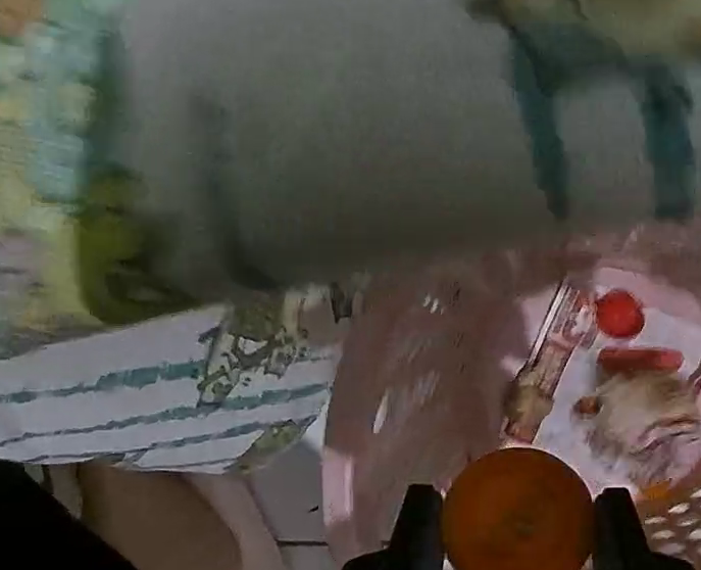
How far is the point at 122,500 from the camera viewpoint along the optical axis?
0.347 metres

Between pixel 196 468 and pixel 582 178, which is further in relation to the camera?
pixel 196 468

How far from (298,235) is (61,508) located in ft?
0.970

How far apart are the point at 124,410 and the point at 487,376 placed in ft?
0.811

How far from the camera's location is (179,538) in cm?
36.6

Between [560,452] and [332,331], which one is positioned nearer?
[332,331]

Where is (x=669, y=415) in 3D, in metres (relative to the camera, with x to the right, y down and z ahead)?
(0.200, 0.082, 0.353)

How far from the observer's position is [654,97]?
0.056m

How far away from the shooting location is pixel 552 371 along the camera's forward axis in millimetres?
370

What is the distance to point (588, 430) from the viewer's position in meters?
0.365

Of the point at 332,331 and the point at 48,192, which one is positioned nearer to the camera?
the point at 48,192

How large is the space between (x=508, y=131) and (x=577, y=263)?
320 millimetres

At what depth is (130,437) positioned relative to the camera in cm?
20.0

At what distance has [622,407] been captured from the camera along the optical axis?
360 mm

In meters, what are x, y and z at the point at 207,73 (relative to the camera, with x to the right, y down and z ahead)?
(-0.017, -0.023, 0.067)

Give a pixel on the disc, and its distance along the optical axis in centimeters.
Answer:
[516, 525], 10.4 centimeters

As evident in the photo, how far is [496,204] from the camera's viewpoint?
61 millimetres

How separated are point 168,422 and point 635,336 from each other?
28.2 cm
